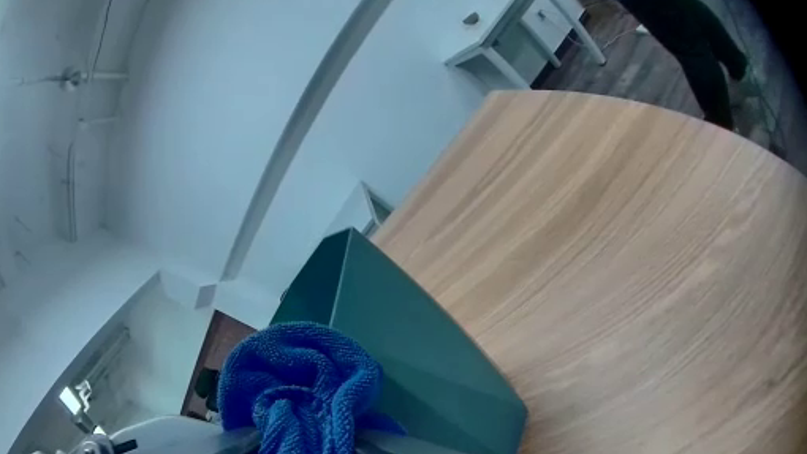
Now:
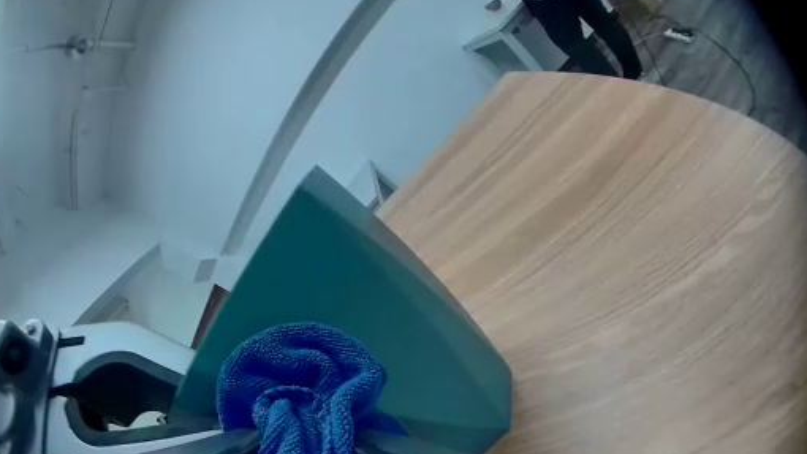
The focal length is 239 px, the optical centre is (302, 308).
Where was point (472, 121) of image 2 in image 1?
[461, 142]
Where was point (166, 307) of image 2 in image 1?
[168, 334]
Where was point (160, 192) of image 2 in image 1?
[158, 221]
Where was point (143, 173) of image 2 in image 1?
[140, 203]
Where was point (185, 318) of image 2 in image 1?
[188, 345]
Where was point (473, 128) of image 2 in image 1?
[463, 151]
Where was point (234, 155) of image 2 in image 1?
[230, 183]
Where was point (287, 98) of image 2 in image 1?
[278, 125]
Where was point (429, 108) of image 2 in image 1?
[416, 126]
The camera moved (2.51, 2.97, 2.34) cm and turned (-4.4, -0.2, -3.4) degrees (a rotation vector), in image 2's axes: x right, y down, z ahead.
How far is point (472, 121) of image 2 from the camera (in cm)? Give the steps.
In image 1: (461, 142)
Lens distortion: too large to triangulate
Depth by eye ≈ 53.2 cm
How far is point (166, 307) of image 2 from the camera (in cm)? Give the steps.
In image 1: (168, 334)
Lens distortion: too large to triangulate
Depth by eye ≈ 363.2 cm
